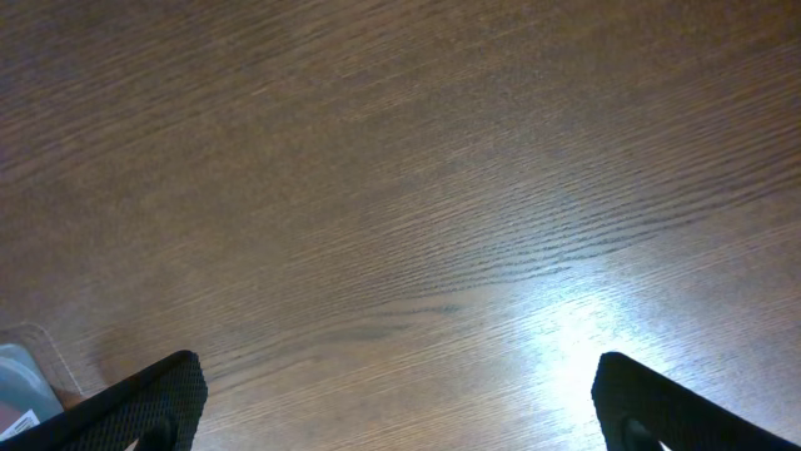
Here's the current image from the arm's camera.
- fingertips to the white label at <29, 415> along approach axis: 118 mm
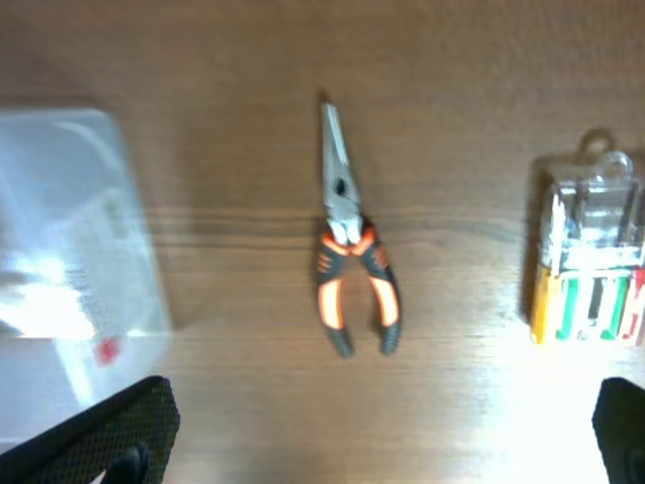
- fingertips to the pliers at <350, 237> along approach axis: 168 mm
